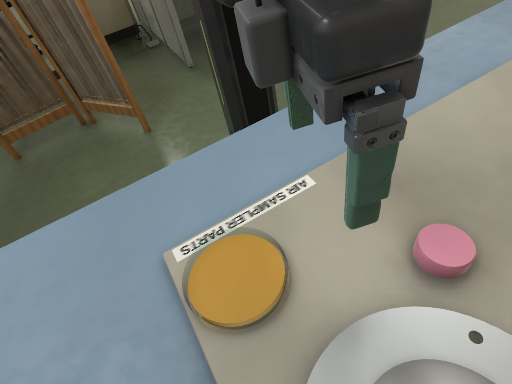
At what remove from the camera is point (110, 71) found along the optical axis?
62.40 inches

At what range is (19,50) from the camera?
63.70 inches

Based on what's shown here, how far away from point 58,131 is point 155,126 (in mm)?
670

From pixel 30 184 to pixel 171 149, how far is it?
2.524 ft

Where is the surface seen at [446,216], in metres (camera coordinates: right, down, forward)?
(0.169, 0.022, 0.284)

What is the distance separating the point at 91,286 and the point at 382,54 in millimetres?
311

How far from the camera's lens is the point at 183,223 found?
340 mm

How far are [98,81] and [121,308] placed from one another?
5.563 feet

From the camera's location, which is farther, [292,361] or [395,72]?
[292,361]

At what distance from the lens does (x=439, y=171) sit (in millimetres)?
318

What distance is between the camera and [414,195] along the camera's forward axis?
30.4cm

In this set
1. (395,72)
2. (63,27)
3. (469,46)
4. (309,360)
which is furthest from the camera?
(63,27)

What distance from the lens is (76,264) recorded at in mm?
328

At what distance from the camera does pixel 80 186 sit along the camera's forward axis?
1.611 metres

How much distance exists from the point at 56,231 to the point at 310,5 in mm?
363

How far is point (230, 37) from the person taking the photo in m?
0.779

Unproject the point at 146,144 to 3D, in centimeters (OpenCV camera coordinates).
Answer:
(-60.0, -26.0, 175.4)

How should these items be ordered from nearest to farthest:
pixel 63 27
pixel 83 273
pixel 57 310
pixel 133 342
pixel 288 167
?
pixel 133 342, pixel 57 310, pixel 83 273, pixel 288 167, pixel 63 27

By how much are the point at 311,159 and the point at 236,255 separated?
0.151 metres

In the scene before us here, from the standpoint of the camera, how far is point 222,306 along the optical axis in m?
0.258

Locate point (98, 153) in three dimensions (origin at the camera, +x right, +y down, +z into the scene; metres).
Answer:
(-0.873, -0.213, 1.774)

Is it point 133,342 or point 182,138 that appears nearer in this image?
point 133,342
